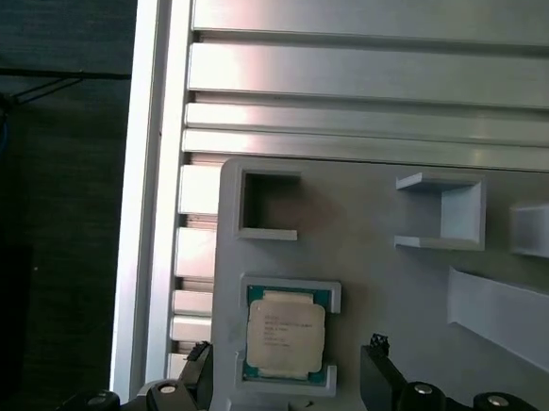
Between the cpu @ x=286, y=333 and the point at x=287, y=408, the distance is 50 mm.
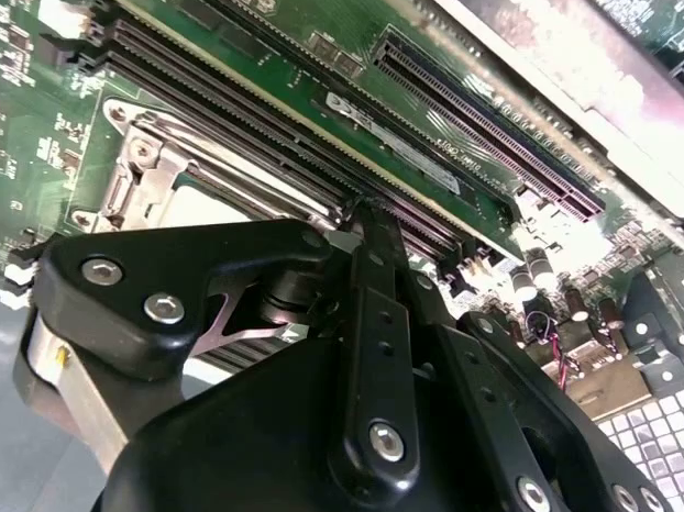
Between the point at x=414, y=177 and the cpu @ x=197, y=211, the distance is 83 mm.
